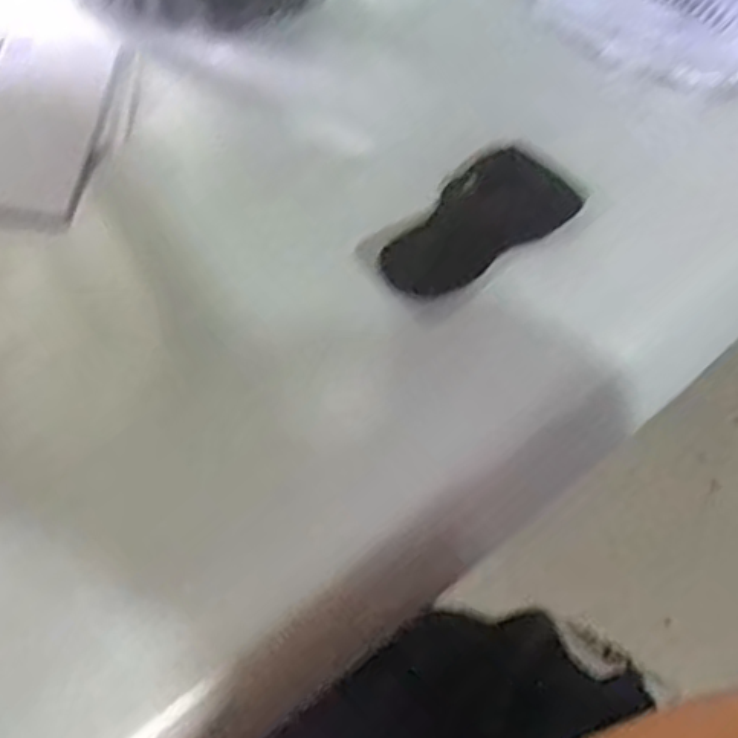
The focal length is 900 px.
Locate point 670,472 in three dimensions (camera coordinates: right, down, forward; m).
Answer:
(0.409, 0.138, 1.285)

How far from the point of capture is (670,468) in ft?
4.202

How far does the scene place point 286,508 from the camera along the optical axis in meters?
0.442

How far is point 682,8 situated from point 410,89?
0.183m

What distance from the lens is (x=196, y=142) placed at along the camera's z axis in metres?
0.500

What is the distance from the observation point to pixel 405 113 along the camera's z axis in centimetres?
52.9

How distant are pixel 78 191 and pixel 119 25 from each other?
0.414 ft

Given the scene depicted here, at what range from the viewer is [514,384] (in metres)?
0.438

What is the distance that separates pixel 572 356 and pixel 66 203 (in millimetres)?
272

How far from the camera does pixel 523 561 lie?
132.6cm

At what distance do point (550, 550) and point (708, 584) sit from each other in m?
0.212

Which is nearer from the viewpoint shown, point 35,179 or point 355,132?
point 35,179

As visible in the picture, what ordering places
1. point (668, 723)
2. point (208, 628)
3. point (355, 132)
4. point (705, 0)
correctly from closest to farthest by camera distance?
point (668, 723) → point (208, 628) → point (355, 132) → point (705, 0)

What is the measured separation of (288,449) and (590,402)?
14.6 cm

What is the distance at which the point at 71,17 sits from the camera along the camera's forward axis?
0.528 metres

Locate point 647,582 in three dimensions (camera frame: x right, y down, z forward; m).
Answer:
(0.380, 0.290, 1.309)

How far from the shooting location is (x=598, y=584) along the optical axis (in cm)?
132.2

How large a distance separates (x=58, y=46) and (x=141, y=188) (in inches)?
4.71

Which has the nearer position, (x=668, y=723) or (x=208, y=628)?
(x=668, y=723)

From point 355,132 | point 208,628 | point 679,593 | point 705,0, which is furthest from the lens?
point 679,593

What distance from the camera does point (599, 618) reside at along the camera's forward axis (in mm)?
1326

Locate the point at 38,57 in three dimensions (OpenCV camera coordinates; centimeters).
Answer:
(-19.5, -18.4, 50.5)

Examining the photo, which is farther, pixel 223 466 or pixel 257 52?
pixel 257 52
